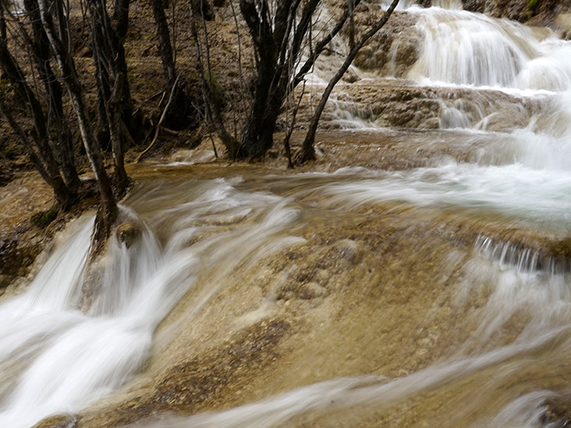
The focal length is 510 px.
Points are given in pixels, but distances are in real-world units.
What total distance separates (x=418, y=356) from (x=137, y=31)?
11.6 m

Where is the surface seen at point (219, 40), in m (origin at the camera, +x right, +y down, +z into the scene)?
(-1.62, -4.23, 12.38)

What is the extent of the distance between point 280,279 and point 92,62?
8711mm

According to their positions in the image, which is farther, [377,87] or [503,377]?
[377,87]

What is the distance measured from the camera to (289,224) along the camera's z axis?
4892 mm

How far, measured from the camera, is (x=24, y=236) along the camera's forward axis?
5.58 m

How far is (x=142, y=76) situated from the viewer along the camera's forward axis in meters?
10.5

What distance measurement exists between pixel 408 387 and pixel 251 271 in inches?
69.6

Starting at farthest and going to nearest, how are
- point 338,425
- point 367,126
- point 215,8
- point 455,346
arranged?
point 215,8 → point 367,126 → point 455,346 → point 338,425

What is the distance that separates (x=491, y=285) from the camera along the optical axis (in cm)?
360

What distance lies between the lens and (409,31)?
510 inches

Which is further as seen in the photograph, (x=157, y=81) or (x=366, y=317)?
(x=157, y=81)

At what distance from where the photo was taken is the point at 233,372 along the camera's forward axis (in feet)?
11.1

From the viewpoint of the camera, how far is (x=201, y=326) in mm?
4001

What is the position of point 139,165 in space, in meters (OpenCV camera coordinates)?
(-2.39, -0.79, 8.33)

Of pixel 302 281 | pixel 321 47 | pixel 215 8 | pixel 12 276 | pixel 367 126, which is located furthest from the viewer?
pixel 215 8

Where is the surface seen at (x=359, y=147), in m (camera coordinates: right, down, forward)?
(1.11, -1.01, 7.82)

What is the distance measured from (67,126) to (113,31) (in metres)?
1.72

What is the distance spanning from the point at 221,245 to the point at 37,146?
3010 mm

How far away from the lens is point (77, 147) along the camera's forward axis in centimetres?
897

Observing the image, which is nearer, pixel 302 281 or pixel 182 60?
pixel 302 281

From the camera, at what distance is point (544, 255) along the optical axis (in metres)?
3.59

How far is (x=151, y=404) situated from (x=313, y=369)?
1.06 meters
